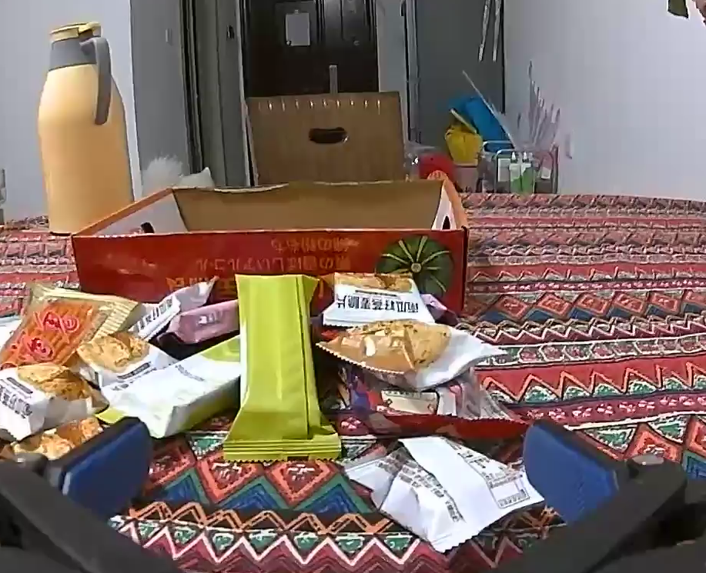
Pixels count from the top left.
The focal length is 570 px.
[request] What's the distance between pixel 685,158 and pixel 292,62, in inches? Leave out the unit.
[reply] 166.0
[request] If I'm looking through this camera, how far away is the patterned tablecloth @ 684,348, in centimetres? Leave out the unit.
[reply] 36.1
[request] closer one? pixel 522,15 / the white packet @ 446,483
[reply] white packet @ 446,483
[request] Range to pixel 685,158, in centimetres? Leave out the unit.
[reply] 111.8
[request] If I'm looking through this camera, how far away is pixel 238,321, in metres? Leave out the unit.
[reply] 0.371
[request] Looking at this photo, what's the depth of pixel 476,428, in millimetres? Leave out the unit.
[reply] 255
